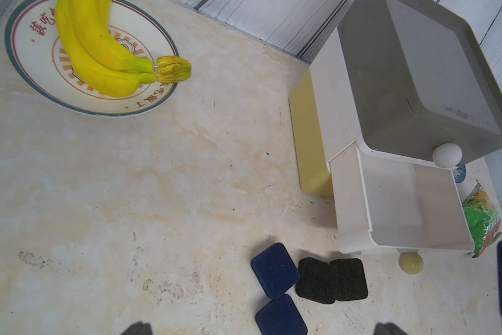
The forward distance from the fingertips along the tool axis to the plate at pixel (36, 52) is 0.28 meters.
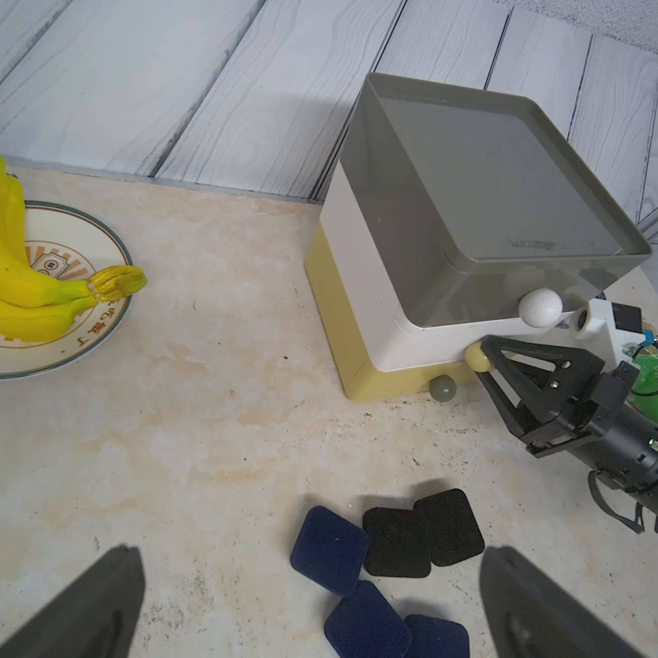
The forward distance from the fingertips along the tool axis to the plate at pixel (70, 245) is 0.33 meters.
